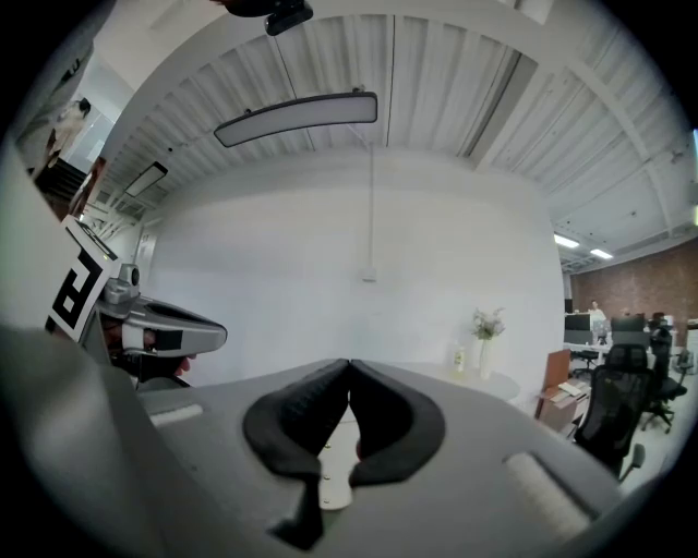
distance the surface at <247, 169> and the surface at <411, 134>
[a] 11.6 feet
[b] 23.6 feet
[c] 5.7 feet

c

Estimate the distance from the camera to the surface at <325, 205>.
[a] 4.1 feet
[b] 10.7 feet
[c] 2.6 feet
[d] 6.7 feet

a

the surface at <378, 302> or the surface at <283, 148> nearer to camera
[a] the surface at <378, 302>
[b] the surface at <283, 148>

a

Give an estimate of the distance between the surface at <293, 282> and the surface at <325, 205>.
[a] 2.2 feet
[b] 6.8 feet
[c] 3.9 feet
[d] 12.1 feet

a

